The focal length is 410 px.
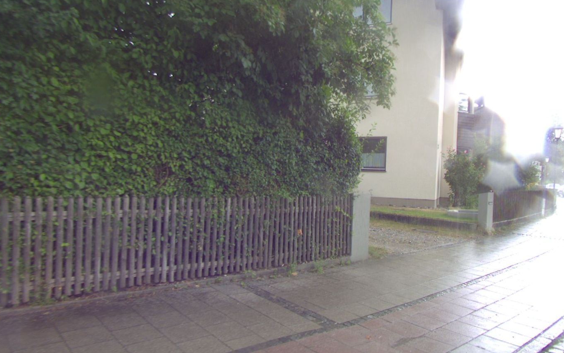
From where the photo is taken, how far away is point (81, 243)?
165 inches

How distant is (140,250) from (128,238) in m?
0.50

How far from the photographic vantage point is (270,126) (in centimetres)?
596

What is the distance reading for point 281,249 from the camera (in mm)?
6479

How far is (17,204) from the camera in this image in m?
3.79

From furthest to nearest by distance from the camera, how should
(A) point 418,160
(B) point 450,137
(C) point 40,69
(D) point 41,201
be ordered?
(B) point 450,137 → (A) point 418,160 → (C) point 40,69 → (D) point 41,201

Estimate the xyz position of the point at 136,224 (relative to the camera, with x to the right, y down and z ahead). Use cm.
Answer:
(-162, 51, 454)

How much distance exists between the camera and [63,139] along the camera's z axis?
4145 mm

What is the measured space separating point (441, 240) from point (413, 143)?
7382 mm

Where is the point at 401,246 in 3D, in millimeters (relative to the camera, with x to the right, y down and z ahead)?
(2484, 1408, 8475)

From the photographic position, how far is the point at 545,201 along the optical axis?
17.7m

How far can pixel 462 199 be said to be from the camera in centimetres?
1746

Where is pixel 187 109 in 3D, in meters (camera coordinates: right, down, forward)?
(-1.15, -0.78, 4.97)

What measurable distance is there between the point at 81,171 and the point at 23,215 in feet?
2.24

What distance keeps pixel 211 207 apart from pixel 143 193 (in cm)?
89

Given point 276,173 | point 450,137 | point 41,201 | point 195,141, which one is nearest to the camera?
point 41,201

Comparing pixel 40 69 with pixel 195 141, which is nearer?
pixel 40 69

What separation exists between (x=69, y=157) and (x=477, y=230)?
411 inches

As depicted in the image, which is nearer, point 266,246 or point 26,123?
point 26,123

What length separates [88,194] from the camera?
428cm

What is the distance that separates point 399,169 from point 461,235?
6454 millimetres

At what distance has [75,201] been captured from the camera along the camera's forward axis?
15.4ft

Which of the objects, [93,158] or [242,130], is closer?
[93,158]
